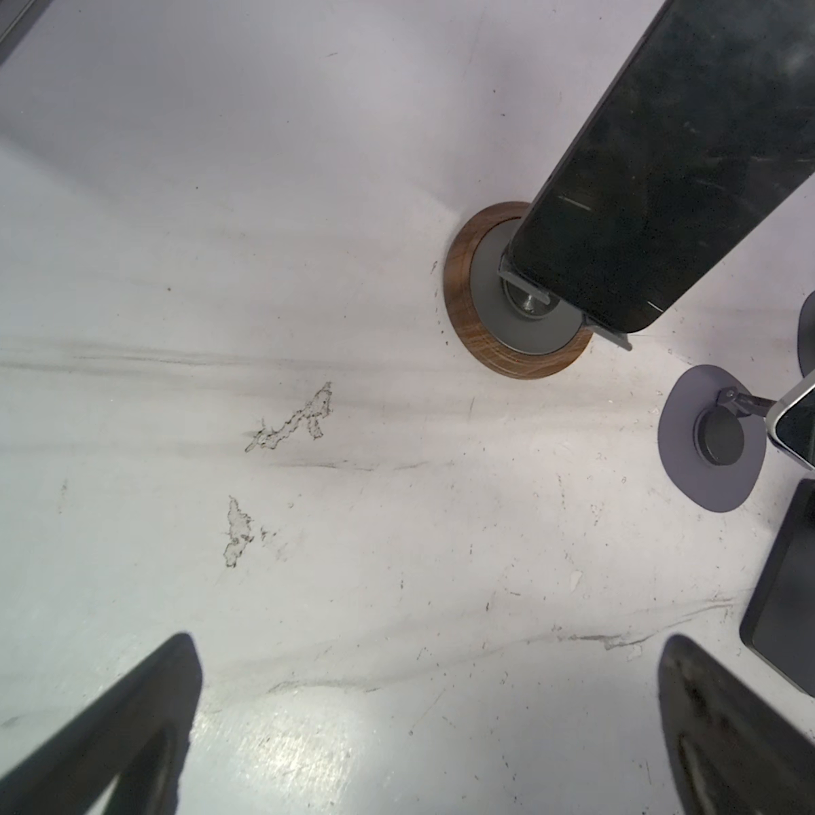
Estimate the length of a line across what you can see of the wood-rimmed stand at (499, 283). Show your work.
True span: about 9.0 cm
Opposite edges: (468, 220), (546, 376)
Span in the image = sqrt((546 - 468)^2 + (376 - 220)^2) = 174 px
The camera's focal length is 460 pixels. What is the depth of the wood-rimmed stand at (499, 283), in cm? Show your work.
Distance from the camera = focal length * true span / span in the image = 460 * 9.0 / 174 = 23.8 cm
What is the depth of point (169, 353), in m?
0.208
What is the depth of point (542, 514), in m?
0.254
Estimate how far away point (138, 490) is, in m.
0.200
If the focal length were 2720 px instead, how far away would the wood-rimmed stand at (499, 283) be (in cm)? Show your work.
Distance from the camera = focal length * true span / span in the image = 2720 * 9.0 / 174 = 140.7 cm
